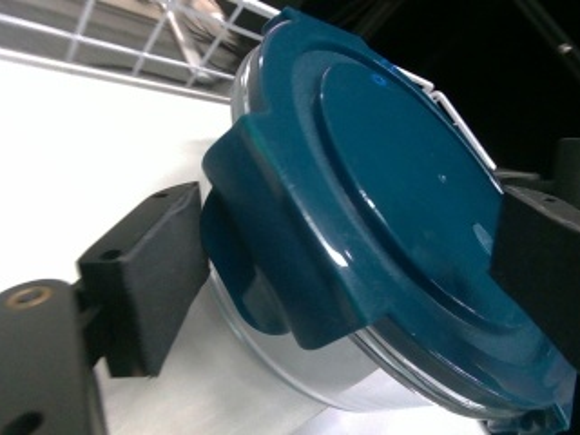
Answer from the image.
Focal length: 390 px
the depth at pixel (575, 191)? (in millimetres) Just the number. 126
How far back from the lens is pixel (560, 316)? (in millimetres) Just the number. 77
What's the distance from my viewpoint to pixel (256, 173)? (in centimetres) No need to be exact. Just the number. 8
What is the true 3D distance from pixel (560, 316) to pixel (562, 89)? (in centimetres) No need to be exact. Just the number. 130
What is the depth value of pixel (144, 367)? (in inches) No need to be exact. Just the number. 3
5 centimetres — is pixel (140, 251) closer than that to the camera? no
